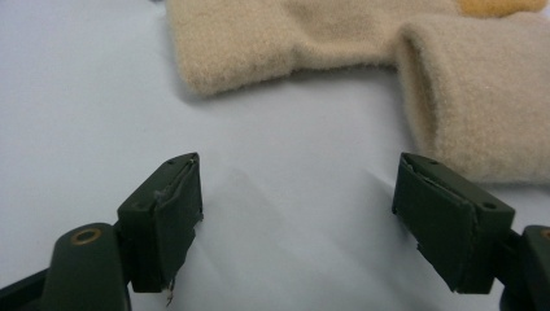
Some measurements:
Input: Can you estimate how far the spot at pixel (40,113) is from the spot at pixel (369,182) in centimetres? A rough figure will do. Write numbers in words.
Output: fifteen centimetres
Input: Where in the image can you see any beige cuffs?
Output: (273,44)
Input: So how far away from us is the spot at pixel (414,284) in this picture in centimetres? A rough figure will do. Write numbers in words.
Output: nine centimetres
